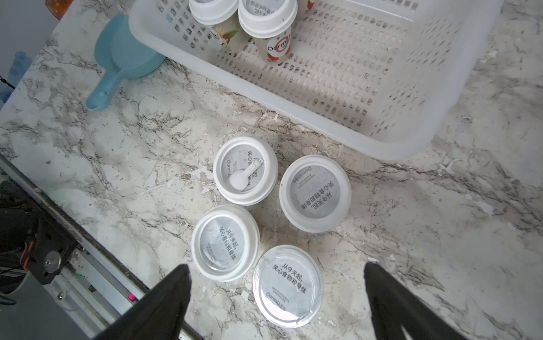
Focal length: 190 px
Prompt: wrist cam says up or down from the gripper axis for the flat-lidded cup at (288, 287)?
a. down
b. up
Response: a. down

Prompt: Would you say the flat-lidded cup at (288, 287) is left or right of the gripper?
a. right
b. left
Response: a. right

